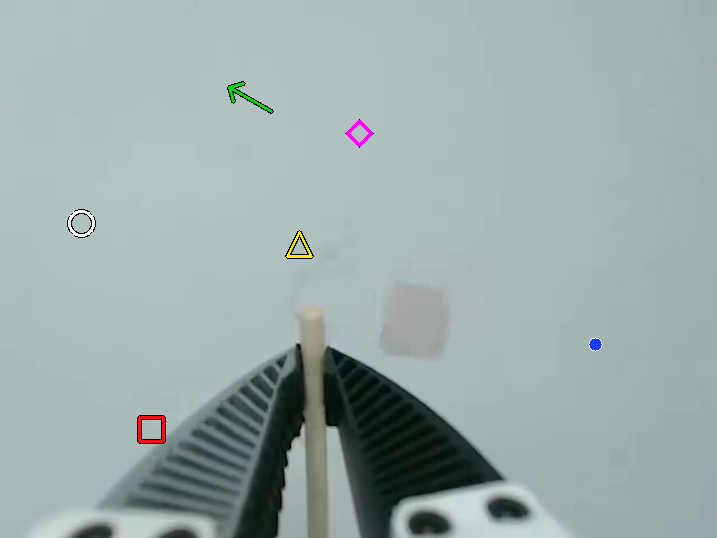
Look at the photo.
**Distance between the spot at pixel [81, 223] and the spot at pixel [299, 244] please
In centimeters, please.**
13.8

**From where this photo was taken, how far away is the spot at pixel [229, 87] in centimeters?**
33.0

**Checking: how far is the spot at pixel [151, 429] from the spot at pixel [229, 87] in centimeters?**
23.2

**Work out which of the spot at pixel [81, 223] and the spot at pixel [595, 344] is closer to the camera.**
spot at pixel [81, 223]

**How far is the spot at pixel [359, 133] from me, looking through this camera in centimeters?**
35.4

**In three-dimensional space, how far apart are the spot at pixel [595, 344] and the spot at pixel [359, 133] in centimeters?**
25.8

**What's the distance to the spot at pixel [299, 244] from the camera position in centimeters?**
35.6

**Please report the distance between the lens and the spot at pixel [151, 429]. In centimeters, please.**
34.1

